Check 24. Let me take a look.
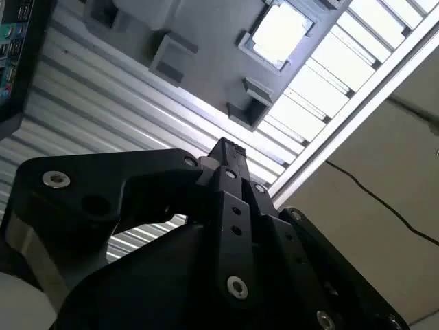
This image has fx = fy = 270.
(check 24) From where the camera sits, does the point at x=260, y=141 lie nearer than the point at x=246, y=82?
No

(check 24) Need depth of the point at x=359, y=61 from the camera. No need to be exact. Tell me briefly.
Around 12 in.

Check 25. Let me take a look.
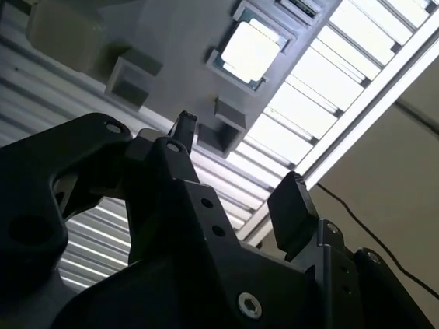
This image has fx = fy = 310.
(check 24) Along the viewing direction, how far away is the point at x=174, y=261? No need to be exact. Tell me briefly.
Looks like 3 in.

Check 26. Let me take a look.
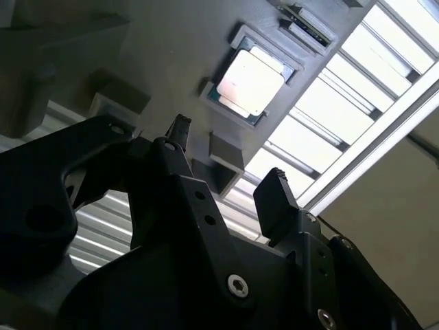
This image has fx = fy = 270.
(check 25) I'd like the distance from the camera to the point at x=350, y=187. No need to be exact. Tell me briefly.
Close to 51 in.

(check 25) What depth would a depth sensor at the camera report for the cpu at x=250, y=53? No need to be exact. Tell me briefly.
Estimated at 11 in.

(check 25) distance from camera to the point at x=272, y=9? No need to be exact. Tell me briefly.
The point at x=272, y=9 sits about 10 in away.

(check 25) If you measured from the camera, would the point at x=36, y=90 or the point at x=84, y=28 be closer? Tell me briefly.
Going with the point at x=84, y=28.

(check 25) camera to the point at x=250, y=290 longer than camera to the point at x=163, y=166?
No

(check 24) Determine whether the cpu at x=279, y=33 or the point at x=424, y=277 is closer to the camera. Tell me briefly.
The cpu at x=279, y=33 sits closer.

